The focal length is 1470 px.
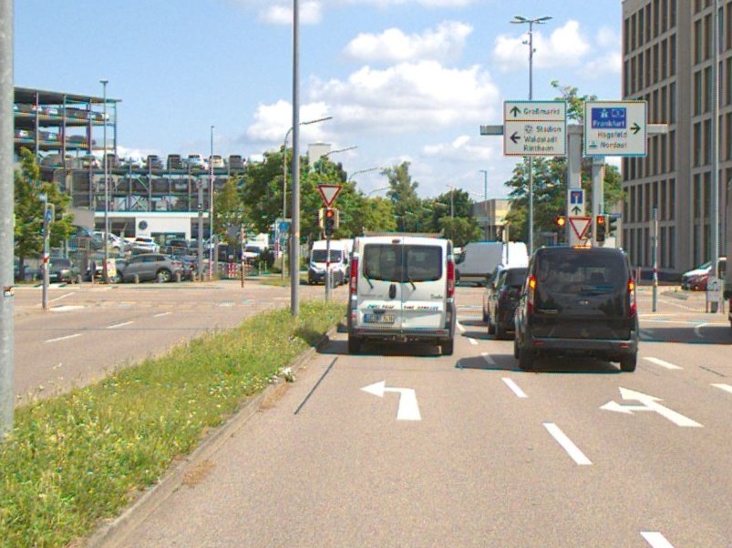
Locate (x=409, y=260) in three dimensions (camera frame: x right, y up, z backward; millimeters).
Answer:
(743, 219, -25102)

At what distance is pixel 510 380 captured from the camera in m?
20.3

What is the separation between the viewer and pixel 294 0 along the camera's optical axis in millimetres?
33110

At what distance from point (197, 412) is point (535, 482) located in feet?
11.5

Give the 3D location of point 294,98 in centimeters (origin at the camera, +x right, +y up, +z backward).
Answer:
(-159, 377, -3320)

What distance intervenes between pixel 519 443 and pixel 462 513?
12.4ft

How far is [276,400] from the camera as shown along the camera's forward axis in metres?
16.4

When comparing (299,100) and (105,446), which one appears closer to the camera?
(105,446)

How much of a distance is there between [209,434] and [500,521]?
12.4 feet

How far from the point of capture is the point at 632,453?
12294mm

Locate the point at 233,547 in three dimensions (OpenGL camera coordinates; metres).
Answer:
(-0.70, -1.39, -7.90)

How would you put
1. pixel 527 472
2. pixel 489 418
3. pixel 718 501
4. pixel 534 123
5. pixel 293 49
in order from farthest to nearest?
pixel 534 123
pixel 293 49
pixel 489 418
pixel 527 472
pixel 718 501

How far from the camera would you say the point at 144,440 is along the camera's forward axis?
9904mm

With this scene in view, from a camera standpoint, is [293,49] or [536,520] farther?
[293,49]

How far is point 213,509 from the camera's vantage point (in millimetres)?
9072

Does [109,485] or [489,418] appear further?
[489,418]

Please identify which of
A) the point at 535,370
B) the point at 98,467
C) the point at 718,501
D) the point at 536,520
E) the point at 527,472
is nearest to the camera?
the point at 98,467

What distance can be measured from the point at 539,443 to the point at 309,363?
10.5 m

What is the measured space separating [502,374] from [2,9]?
13.4 m

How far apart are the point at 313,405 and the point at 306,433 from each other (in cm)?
286

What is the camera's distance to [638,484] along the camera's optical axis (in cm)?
1038

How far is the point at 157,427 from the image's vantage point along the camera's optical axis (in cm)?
1073

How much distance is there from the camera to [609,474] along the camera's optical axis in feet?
36.0
